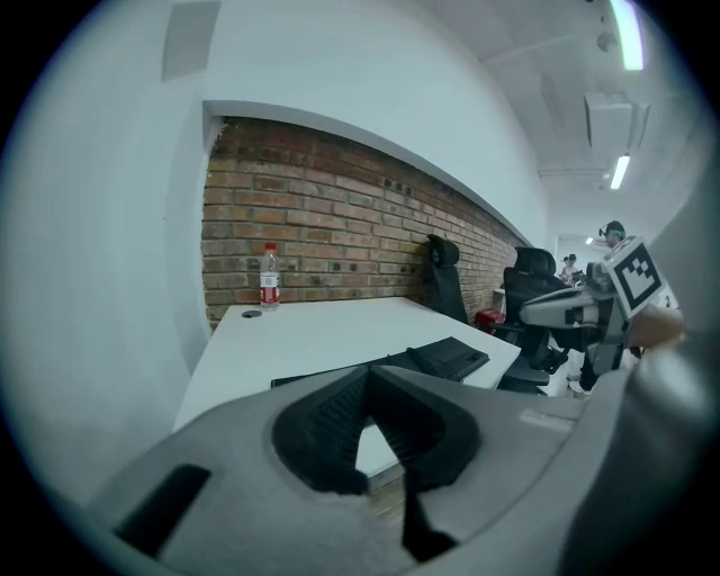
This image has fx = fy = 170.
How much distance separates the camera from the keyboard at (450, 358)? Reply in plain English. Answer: The camera's distance to the keyboard at (450, 358) comes out to 13.5 inches.
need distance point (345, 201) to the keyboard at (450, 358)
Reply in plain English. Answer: distance from point (345, 201) to the keyboard at (450, 358) is roughly 25.7 inches
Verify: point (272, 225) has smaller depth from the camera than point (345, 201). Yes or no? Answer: yes
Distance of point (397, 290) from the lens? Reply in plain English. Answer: In this image, the depth of point (397, 290) is roughly 34.9 inches.
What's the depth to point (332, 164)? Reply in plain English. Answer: The estimated depth of point (332, 164) from the camera is 23.1 inches.
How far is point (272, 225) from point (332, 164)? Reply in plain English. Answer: Point (272, 225) and point (332, 164) sit about 13.2 inches from each other.
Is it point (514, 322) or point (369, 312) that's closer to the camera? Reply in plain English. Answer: Depth-wise, of point (514, 322) and point (369, 312), the nearer is point (369, 312).
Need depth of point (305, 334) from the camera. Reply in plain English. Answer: Point (305, 334) is at a depth of 16.8 inches.
